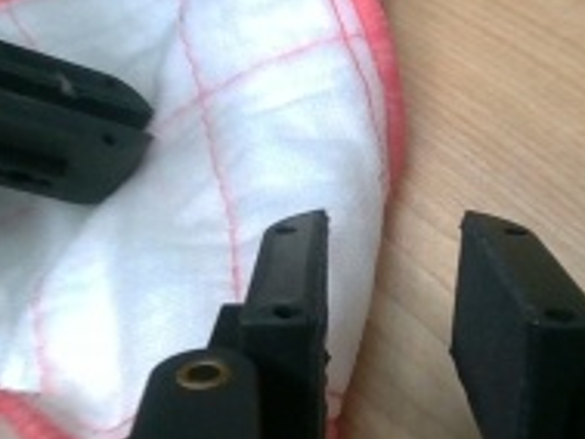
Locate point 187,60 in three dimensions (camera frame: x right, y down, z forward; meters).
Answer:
(-0.026, -0.040, 0.170)

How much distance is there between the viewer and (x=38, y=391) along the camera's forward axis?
0.133 meters

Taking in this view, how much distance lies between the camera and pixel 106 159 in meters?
0.156

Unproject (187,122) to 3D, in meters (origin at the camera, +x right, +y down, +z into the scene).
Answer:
(-0.025, -0.023, 0.161)

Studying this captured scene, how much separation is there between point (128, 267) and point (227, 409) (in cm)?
8.6

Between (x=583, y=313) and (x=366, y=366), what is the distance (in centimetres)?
6.8

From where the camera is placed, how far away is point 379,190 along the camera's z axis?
0.142 meters

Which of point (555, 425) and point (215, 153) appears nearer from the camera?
point (555, 425)

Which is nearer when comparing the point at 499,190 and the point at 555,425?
the point at 555,425

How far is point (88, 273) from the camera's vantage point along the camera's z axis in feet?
0.485

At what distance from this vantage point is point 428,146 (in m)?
0.161

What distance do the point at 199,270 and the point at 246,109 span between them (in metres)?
0.041

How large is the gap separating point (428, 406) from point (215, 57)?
9.5 cm

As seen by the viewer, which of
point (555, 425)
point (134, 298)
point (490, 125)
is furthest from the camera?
point (490, 125)

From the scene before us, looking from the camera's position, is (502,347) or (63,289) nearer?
(502,347)

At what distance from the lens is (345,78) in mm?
148

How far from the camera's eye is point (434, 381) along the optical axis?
0.130 meters

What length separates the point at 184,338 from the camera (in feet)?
0.369

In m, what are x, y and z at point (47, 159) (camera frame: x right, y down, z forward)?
(-0.055, -0.014, 0.155)

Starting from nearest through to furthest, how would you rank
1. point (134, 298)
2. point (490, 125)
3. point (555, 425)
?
point (555, 425)
point (134, 298)
point (490, 125)

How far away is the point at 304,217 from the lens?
98 mm

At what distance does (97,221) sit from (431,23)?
0.102 metres

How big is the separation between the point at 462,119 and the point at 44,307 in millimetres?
105
